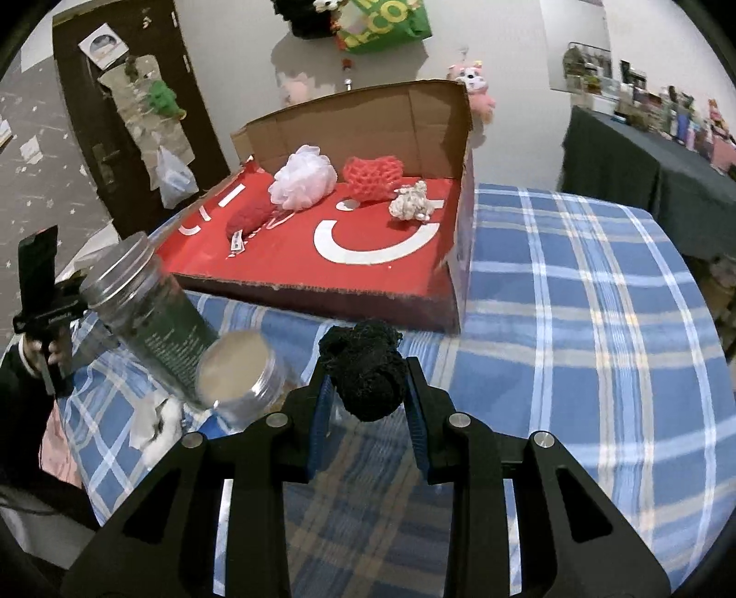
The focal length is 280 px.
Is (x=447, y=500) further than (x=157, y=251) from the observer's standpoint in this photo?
No

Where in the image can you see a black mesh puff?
(366, 375)

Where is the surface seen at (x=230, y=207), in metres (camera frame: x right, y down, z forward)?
(-0.207, -0.132, 0.386)

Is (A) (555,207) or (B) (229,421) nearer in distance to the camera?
(B) (229,421)

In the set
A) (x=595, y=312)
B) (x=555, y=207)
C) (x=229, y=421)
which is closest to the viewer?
(x=229, y=421)

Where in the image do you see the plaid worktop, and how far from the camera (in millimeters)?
(575,322), 163 millimeters

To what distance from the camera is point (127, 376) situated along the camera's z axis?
0.704 ft

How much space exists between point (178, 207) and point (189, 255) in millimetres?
1249

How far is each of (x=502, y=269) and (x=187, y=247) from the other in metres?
0.379

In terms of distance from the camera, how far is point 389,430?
0.483ft

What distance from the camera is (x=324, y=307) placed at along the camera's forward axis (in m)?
0.201

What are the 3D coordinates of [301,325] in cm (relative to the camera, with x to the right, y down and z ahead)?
(-4.8, 2.4, 21.0)

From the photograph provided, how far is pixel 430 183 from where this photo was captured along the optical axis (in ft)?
1.157

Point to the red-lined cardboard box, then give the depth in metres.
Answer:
(377,267), 0.249 metres

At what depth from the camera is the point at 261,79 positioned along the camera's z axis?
105.3cm

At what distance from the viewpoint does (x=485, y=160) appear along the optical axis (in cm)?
104.4

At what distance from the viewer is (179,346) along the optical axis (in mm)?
145

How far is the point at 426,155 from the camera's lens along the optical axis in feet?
1.120

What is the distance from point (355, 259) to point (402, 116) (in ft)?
0.695

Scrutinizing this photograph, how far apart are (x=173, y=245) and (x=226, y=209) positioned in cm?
10.5
